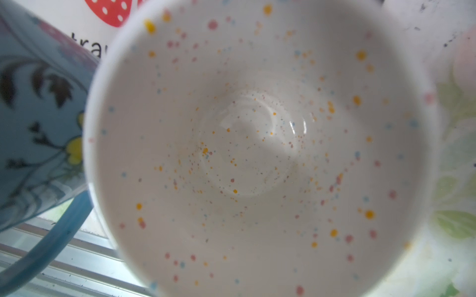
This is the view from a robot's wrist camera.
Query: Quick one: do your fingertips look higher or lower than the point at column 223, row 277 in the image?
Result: higher
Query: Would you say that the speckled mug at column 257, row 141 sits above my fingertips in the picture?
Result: yes
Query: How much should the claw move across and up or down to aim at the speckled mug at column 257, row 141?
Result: 20 mm right, 41 mm up
